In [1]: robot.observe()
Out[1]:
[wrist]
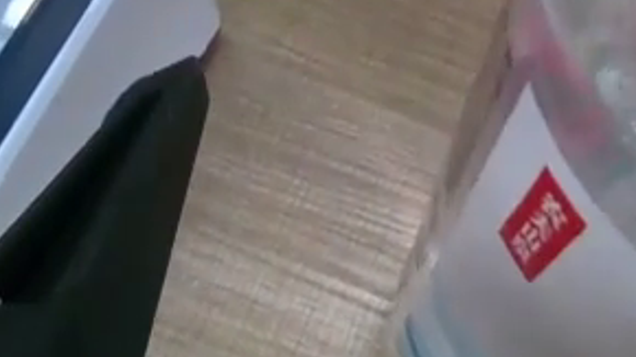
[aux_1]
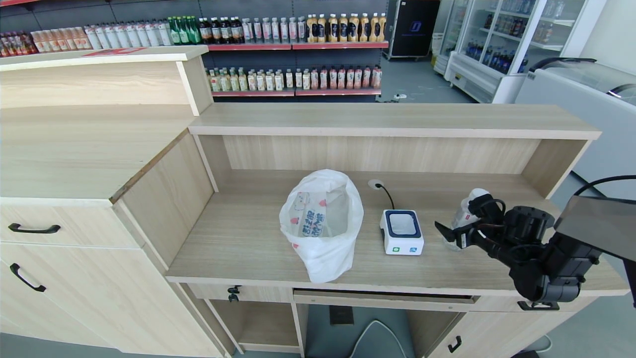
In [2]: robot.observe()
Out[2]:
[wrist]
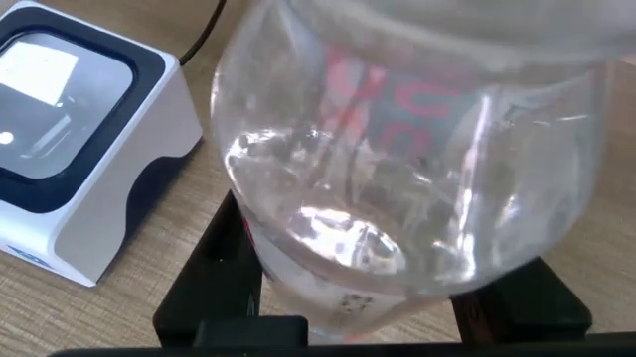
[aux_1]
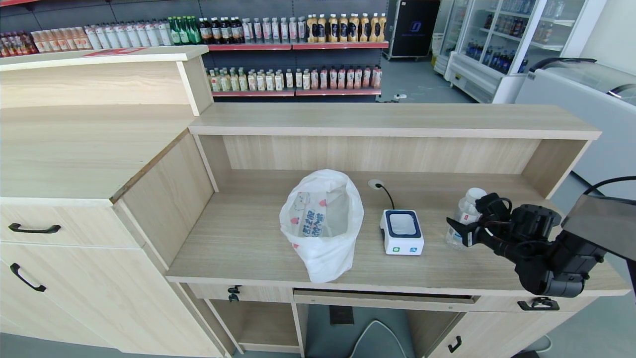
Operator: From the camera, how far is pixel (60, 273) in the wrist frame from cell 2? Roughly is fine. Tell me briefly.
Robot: Somewhere near 156 mm.
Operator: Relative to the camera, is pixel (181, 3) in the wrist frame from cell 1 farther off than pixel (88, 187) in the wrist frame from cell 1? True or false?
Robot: true
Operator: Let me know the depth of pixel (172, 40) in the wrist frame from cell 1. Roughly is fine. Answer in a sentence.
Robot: Pixel (172, 40) in the wrist frame from cell 1 sits about 200 mm away.
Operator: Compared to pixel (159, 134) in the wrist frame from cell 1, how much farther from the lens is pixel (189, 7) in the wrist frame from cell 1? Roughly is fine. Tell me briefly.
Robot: Around 98 mm deeper.
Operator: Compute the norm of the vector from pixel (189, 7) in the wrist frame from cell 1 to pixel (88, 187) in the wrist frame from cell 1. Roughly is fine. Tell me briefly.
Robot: ~118 mm
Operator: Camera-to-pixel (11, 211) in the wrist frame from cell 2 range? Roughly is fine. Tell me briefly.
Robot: Around 130 mm.
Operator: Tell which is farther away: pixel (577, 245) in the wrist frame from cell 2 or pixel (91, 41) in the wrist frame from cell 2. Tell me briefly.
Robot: pixel (577, 245) in the wrist frame from cell 2
